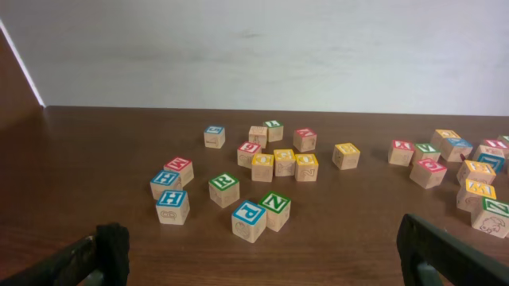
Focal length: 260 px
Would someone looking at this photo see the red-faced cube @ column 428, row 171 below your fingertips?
no
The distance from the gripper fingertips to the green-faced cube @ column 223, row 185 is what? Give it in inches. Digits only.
9.6
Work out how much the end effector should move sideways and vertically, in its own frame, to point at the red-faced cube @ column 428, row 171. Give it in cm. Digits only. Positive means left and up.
(-24.9, -12.5)
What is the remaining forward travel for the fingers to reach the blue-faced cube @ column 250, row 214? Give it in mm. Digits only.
156
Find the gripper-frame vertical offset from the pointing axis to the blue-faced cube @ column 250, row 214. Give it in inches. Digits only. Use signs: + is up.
-5.0
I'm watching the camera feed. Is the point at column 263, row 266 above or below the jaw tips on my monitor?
below
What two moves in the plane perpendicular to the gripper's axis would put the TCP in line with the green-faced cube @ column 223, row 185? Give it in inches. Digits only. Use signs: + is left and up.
(1.6, -4.9)
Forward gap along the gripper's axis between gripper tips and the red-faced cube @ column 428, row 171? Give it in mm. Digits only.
242
